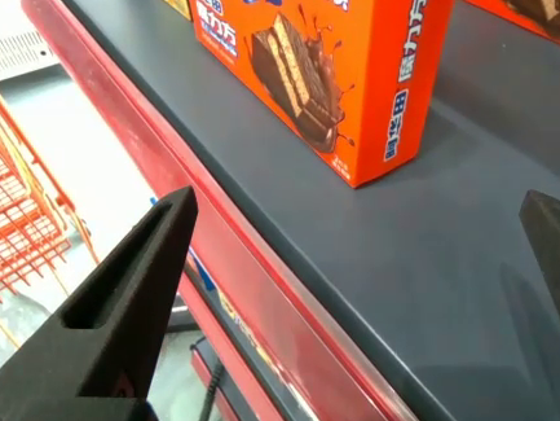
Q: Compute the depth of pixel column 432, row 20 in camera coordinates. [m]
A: 0.168
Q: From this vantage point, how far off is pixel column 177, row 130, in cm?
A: 25.6
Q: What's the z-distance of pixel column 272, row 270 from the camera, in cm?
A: 18.7
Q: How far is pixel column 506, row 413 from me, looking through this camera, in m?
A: 0.141
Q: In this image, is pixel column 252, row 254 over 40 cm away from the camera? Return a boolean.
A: false
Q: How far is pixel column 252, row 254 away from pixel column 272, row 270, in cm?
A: 1.5
